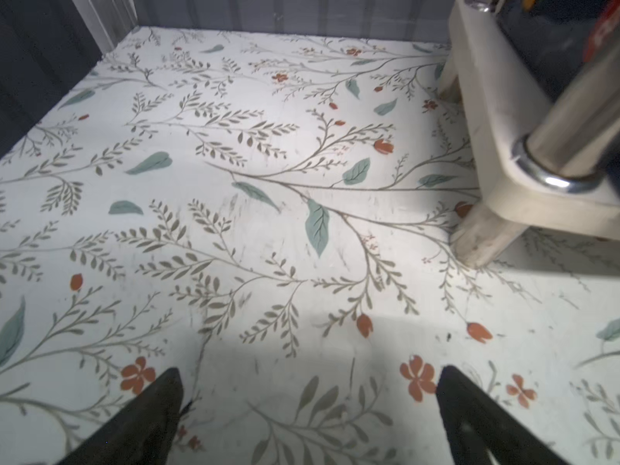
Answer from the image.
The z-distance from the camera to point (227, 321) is 0.131 meters.
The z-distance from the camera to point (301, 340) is 0.127 meters.
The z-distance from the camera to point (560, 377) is 0.120 meters.
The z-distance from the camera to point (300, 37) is 0.299 meters.
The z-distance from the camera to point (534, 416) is 0.112 meters.
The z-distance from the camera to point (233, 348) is 0.124 meters.
